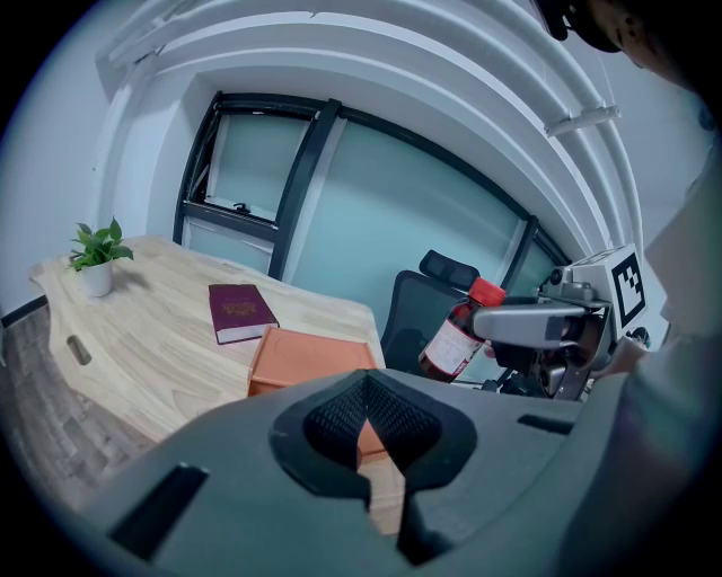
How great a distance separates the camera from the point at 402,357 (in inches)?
33.55

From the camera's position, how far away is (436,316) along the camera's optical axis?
843mm

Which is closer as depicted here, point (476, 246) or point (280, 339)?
point (280, 339)

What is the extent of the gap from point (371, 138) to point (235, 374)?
1.311 meters

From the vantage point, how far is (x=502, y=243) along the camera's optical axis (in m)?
1.131

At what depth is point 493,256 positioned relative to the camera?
45.68 inches

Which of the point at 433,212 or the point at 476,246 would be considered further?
the point at 476,246

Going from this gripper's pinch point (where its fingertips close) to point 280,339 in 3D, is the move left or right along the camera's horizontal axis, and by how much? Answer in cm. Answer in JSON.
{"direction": "left", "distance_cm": 18.1}

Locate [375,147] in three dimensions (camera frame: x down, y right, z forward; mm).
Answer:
(-886, 79, 896)

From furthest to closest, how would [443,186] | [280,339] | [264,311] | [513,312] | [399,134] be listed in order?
1. [443,186]
2. [399,134]
3. [264,311]
4. [280,339]
5. [513,312]

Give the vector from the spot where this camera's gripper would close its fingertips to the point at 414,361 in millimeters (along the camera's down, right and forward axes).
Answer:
(343, 270, 740)

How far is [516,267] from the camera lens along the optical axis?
3.621ft

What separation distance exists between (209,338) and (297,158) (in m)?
1.020

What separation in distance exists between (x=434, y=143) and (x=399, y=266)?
854 millimetres

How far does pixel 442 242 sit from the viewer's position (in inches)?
43.77

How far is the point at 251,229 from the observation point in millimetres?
951

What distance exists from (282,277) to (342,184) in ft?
2.409

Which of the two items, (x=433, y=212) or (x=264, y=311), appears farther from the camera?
(x=433, y=212)

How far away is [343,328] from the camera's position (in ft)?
1.948

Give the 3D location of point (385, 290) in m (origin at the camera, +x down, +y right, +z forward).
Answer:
(0.021, 0.161, 1.202)

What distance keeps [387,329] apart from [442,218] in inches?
32.87

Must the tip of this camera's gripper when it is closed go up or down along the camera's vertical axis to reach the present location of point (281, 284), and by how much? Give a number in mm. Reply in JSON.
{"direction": "up", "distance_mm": 66}

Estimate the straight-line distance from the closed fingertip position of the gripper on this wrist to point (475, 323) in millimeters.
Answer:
86

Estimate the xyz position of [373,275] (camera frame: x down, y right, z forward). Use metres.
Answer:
(-0.081, 0.078, 1.163)

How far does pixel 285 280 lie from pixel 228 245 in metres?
0.509

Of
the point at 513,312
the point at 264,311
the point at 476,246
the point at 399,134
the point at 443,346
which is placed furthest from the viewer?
the point at 476,246

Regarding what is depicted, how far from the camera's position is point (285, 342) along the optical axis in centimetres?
33.1
